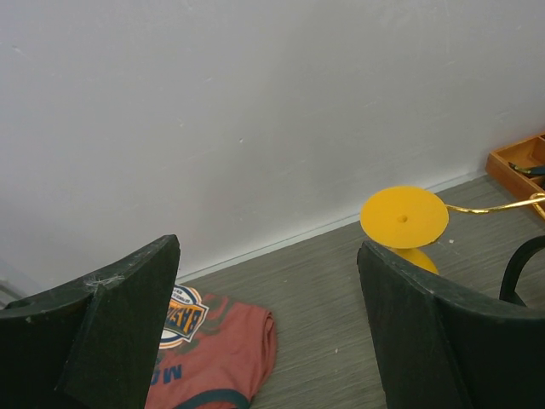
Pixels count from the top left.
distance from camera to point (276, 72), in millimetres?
Depth: 435 millimetres.
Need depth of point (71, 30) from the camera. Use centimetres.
Looks like 35.6 centimetres.
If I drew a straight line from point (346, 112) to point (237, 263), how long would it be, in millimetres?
Estimated: 336 millimetres.
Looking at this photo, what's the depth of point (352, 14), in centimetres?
The camera is 40.6 centimetres from point (352, 14).
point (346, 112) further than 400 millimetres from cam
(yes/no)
Yes.
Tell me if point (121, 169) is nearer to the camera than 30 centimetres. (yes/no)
No.
